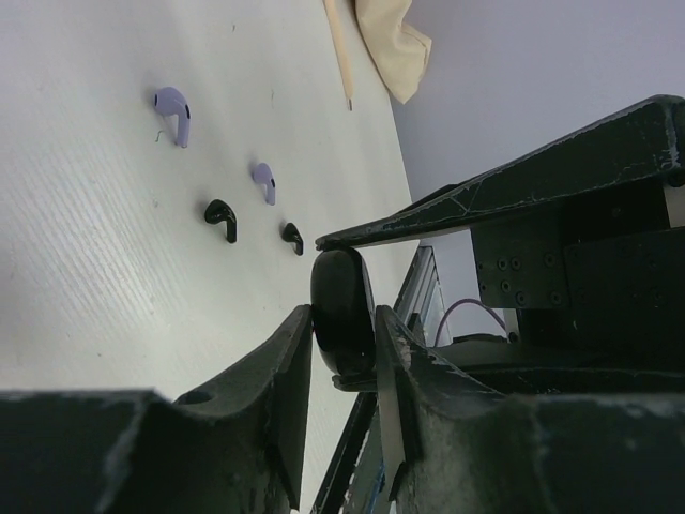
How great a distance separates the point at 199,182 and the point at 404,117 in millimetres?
552

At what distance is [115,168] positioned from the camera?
0.201m

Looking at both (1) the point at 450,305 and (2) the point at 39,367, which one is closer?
(2) the point at 39,367

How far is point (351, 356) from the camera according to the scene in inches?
5.59

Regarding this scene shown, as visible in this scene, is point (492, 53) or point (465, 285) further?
point (465, 285)

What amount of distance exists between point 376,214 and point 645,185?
0.426 meters

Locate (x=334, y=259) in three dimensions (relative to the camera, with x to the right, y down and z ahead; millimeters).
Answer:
(-5, 1, 148)

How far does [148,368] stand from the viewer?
0.685 feet

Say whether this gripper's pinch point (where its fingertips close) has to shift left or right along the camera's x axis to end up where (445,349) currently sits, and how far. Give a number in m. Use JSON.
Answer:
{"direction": "right", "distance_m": 0.045}

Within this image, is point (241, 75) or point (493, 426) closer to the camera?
point (493, 426)

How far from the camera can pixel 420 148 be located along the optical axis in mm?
749

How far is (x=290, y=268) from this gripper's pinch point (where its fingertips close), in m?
0.201

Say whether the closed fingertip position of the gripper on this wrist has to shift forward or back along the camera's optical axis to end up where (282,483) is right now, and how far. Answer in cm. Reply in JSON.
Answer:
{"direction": "back", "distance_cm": 7.6}

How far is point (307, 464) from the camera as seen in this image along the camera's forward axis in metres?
0.340

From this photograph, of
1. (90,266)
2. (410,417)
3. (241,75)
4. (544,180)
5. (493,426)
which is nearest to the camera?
(493,426)

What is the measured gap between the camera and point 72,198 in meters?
0.180

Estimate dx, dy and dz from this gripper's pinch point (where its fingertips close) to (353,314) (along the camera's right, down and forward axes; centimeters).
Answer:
(0.4, 0.0, -1.0)

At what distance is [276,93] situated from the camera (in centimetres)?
34.9

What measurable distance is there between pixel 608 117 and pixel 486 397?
0.102 metres

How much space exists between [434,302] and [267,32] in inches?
23.59

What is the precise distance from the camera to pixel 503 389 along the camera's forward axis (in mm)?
140

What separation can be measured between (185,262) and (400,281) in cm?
43.5

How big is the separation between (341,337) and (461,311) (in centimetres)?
78.8

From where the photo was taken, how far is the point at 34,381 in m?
0.161

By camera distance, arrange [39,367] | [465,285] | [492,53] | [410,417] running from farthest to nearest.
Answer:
[465,285]
[492,53]
[39,367]
[410,417]

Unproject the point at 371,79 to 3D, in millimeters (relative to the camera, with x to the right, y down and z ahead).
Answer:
(32, -252, 595)

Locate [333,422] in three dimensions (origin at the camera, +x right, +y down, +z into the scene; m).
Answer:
(-0.015, 0.156, 0.391)
